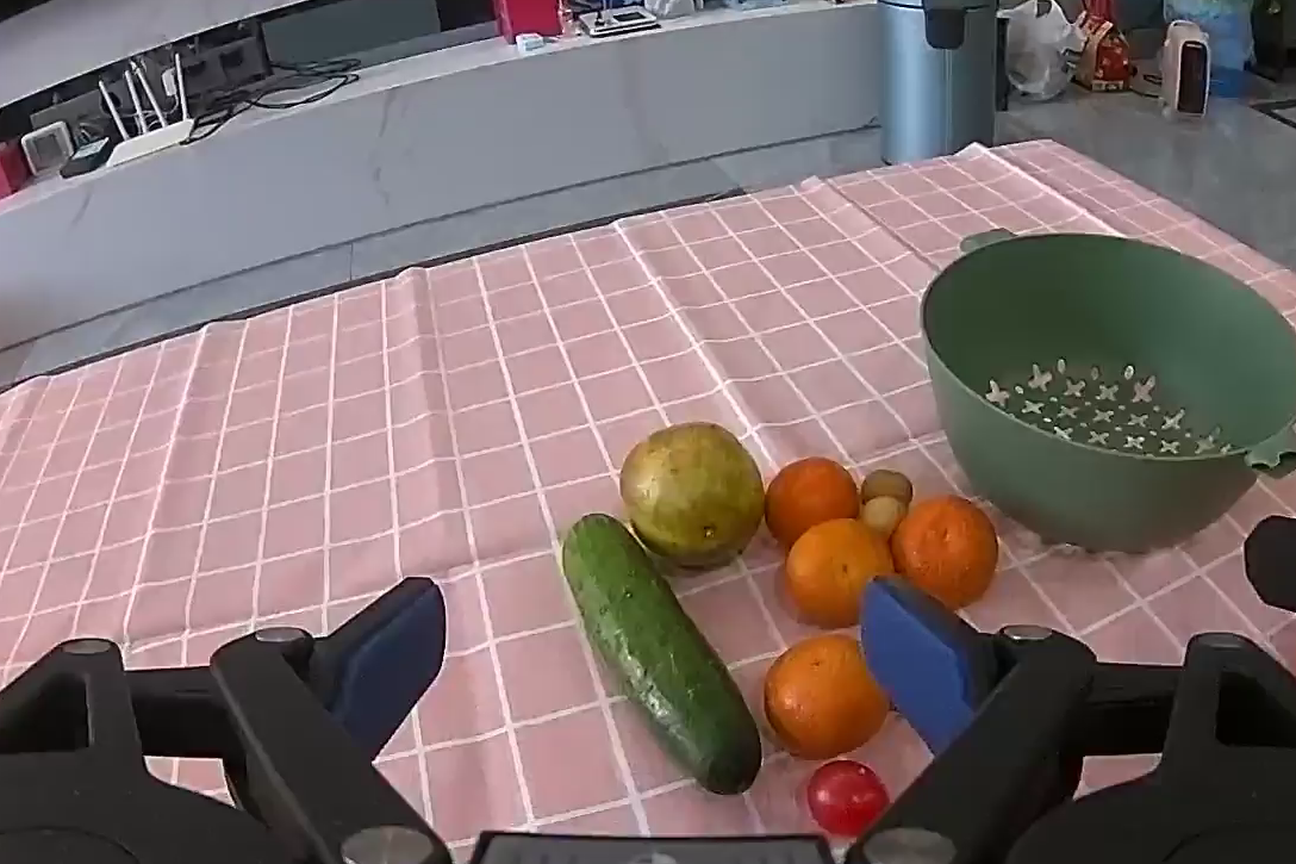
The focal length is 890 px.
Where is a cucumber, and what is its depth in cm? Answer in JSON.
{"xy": [660, 652], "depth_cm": 32.2}
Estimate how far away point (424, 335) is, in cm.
60.6
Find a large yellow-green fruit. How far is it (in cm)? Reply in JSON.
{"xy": [692, 493], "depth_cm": 36.5}
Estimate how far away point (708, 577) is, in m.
0.395
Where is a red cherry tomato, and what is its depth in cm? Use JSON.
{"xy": [847, 795], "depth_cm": 27.6}
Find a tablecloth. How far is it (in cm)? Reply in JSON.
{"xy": [231, 443], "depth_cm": 52.5}
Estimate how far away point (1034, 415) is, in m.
0.456
